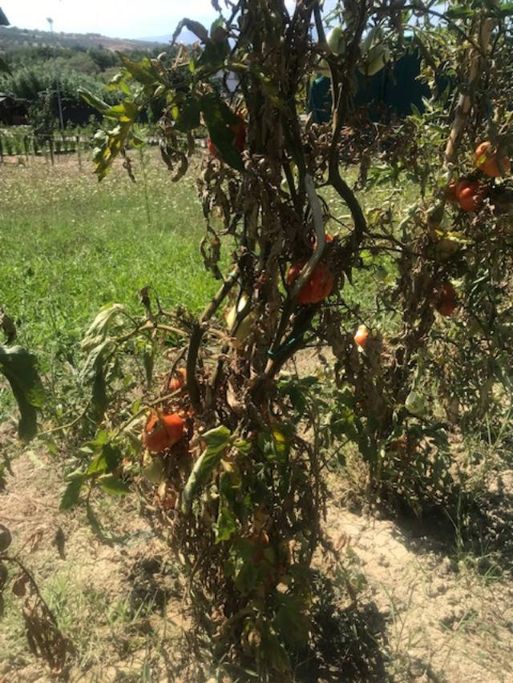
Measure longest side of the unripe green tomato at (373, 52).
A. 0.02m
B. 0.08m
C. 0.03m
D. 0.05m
B

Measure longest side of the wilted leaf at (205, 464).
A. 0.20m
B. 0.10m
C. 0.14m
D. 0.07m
C

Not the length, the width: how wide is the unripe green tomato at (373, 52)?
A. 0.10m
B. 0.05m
B

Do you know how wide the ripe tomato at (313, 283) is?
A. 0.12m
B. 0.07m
B

